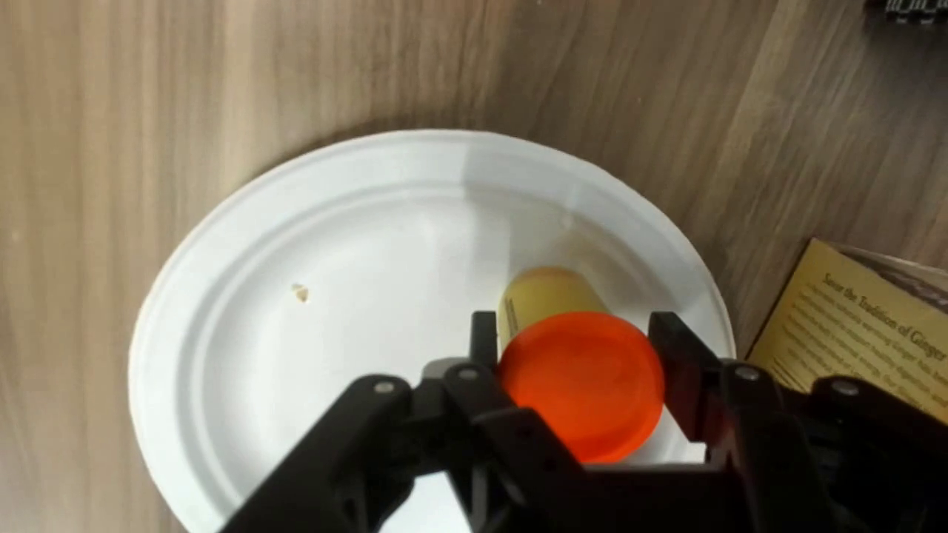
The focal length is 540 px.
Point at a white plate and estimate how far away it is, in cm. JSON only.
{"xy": [341, 318], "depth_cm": 20.2}
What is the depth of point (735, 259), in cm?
19.9
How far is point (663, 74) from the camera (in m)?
0.171
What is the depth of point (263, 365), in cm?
20.8
